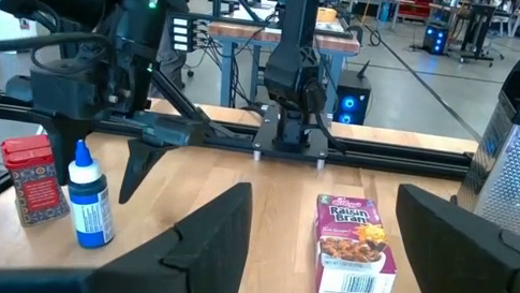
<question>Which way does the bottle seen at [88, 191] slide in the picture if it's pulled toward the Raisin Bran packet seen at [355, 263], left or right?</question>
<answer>right</answer>
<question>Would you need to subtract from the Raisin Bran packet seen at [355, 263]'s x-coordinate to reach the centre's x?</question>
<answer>yes</answer>
